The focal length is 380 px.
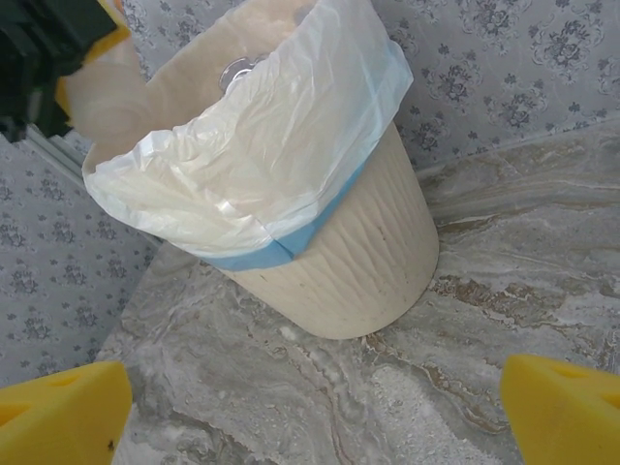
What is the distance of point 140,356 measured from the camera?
0.623 m

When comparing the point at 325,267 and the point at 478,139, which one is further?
the point at 478,139

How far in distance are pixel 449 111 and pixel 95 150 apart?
1.365ft

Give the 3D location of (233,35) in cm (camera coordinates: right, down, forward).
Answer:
(-8.4, -21.4, 40.7)

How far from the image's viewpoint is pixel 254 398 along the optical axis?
449 millimetres

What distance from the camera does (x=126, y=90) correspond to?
343 mm

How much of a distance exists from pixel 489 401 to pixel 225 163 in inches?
11.39

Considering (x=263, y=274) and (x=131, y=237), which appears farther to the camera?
(x=131, y=237)

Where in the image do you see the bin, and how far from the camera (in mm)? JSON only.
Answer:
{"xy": [340, 252], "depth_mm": 306}

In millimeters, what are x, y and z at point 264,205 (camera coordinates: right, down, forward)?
(-30, -17, 245)

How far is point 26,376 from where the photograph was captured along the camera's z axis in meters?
0.661

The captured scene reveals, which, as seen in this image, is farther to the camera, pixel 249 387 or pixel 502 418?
pixel 249 387

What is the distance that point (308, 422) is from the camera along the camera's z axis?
0.392m

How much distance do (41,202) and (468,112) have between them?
76.4 cm

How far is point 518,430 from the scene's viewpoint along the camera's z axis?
3.46 inches

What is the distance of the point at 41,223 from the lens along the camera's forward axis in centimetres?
71.4

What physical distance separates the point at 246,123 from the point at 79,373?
0.524 ft

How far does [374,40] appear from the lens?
245 mm
